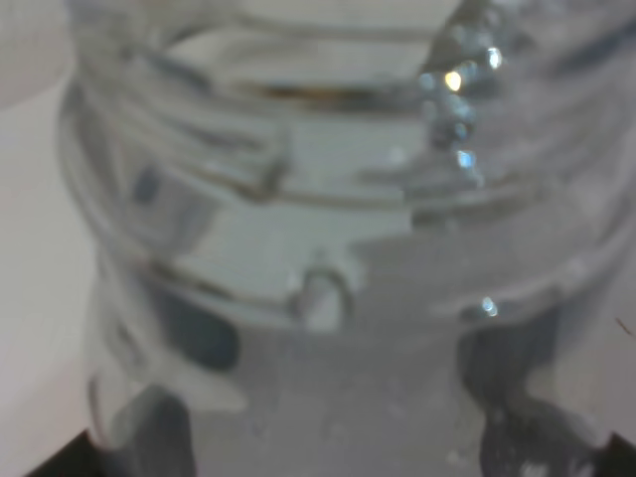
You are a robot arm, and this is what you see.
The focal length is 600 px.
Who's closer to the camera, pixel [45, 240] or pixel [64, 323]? Pixel [45, 240].
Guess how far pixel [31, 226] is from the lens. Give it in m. 0.296 metres.
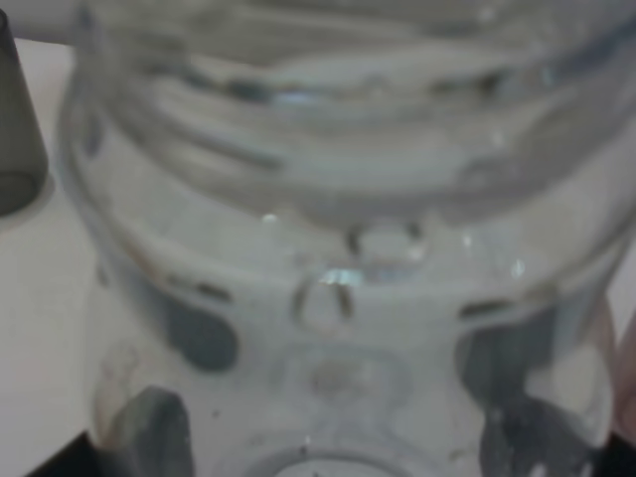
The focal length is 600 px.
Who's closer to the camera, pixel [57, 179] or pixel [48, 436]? Pixel [48, 436].
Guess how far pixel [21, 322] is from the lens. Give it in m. 0.289 metres.
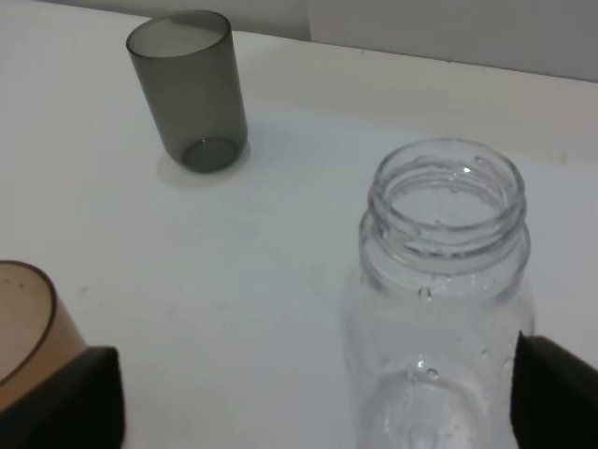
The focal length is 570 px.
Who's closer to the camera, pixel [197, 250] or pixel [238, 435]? Pixel [238, 435].
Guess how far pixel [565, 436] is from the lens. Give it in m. 0.095 metres.
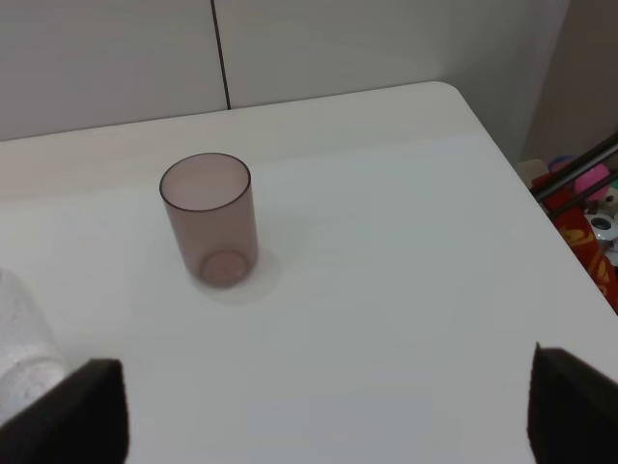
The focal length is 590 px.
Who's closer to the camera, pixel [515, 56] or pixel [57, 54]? Pixel [57, 54].
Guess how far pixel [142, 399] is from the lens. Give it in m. 0.420 metres.
